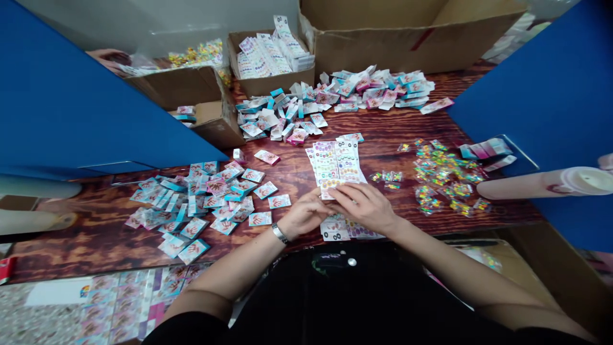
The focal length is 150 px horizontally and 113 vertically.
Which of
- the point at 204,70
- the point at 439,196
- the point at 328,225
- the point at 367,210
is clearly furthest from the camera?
the point at 204,70

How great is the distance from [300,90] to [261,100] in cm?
14.5

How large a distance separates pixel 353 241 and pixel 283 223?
20.1cm

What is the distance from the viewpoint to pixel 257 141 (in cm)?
53.0

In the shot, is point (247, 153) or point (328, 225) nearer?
point (328, 225)

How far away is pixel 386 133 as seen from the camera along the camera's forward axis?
52.5 centimetres

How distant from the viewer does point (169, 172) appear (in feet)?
1.64

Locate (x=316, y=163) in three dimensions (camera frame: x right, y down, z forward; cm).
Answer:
(4.7, -3.6, 46.8)

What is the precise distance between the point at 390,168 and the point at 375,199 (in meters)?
0.26

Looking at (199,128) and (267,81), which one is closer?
(199,128)

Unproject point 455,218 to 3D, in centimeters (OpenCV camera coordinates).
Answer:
(42.0, 16.9, 40.6)

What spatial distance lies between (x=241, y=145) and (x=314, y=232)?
429 mm

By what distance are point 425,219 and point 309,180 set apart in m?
0.34

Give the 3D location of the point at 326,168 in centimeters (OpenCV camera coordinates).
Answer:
(7.6, -1.6, 45.8)

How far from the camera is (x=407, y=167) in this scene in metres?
0.47

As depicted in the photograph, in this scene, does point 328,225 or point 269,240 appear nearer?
point 269,240

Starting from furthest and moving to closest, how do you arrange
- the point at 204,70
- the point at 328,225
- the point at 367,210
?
the point at 204,70, the point at 328,225, the point at 367,210

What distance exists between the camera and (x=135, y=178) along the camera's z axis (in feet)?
1.66

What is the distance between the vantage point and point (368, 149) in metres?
0.49

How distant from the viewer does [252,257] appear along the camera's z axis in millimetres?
252

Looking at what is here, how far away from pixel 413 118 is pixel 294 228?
0.64 metres

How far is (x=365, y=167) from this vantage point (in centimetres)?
47.3

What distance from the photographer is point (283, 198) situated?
16.54 inches
